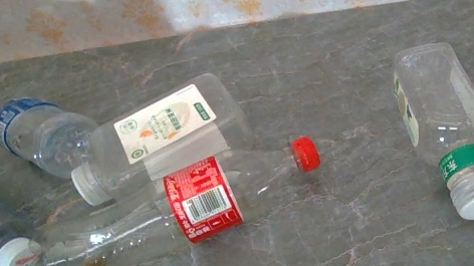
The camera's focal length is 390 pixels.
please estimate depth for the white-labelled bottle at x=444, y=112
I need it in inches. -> 12.7 inches
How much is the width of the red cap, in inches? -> 0.8 inches
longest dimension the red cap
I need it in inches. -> 1.2 inches
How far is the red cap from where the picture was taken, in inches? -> 13.0 inches
